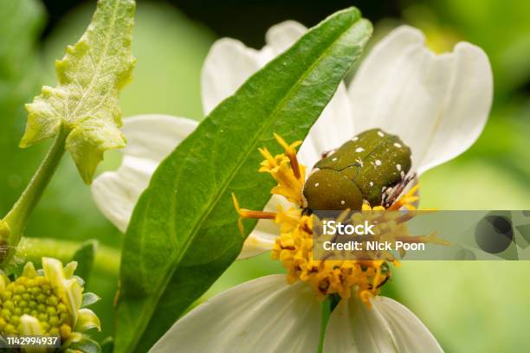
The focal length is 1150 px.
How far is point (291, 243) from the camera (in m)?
0.10
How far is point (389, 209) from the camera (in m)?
0.10
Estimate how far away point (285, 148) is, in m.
0.10
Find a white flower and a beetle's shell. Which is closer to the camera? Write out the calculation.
White flower: pixel (370, 101), depth ≈ 12.0 cm
Beetle's shell: pixel (365, 165), depth ≈ 10.0 cm
Comparison: 10.0 < 12.0
Answer: beetle's shell
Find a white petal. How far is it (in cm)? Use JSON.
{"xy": [423, 95], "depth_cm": 12.0}
